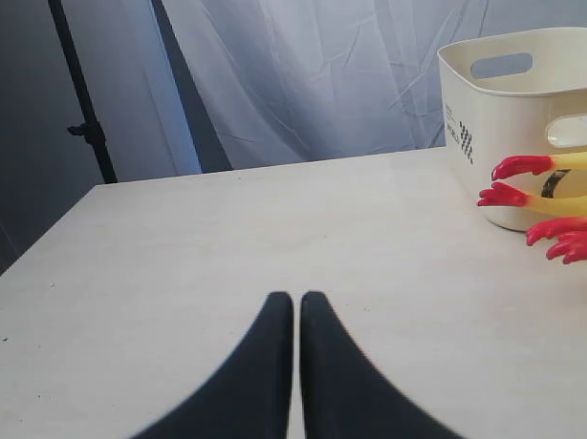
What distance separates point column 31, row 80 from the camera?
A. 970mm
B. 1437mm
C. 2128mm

A

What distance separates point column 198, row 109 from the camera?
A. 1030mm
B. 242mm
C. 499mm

A

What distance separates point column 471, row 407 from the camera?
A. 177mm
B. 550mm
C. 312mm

C

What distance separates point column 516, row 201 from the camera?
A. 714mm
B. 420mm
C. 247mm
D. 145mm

B

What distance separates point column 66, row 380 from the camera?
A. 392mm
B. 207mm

A

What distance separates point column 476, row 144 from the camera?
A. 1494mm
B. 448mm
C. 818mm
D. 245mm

B

